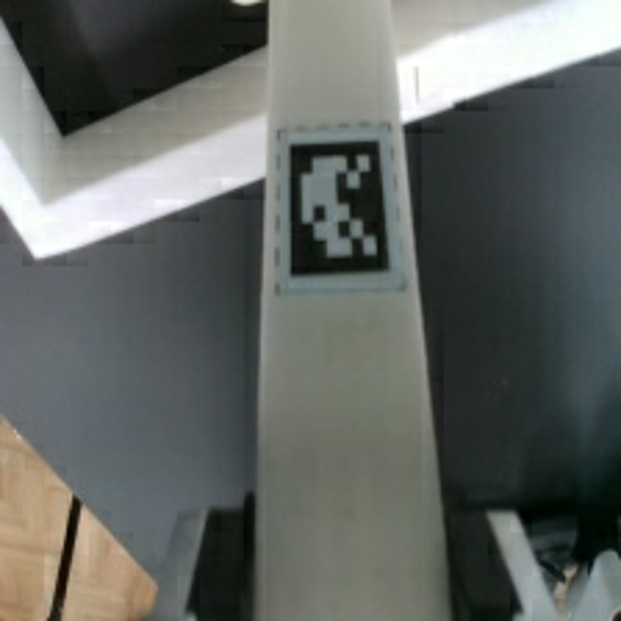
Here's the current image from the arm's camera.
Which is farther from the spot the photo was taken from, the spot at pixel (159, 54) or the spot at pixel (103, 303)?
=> spot at pixel (103, 303)
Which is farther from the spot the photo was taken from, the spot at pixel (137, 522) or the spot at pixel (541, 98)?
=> spot at pixel (137, 522)
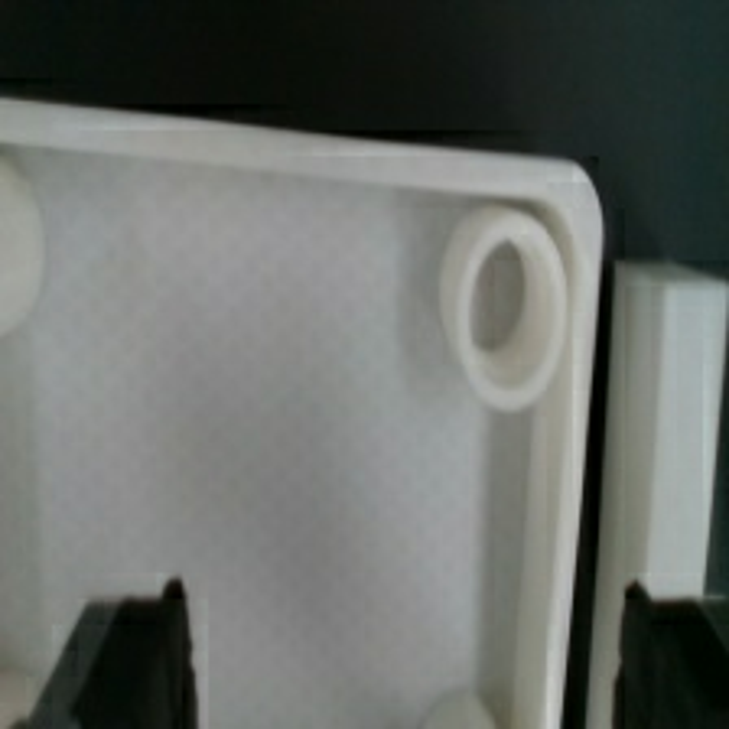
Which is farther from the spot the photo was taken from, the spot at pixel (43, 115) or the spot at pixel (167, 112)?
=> spot at pixel (167, 112)
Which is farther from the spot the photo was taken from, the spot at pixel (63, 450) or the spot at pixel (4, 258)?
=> spot at pixel (63, 450)
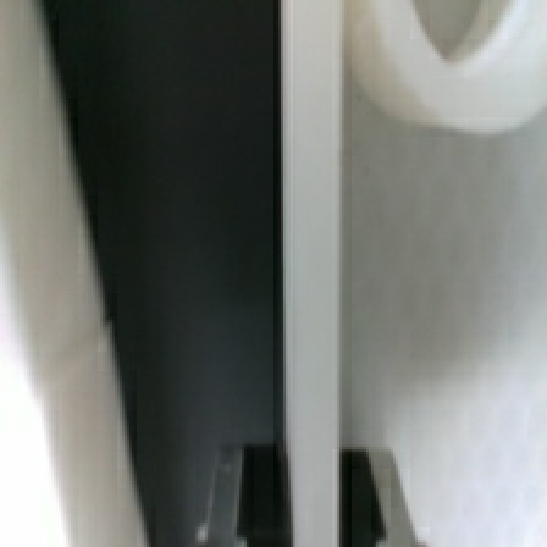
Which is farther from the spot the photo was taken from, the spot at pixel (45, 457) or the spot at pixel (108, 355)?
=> spot at pixel (108, 355)
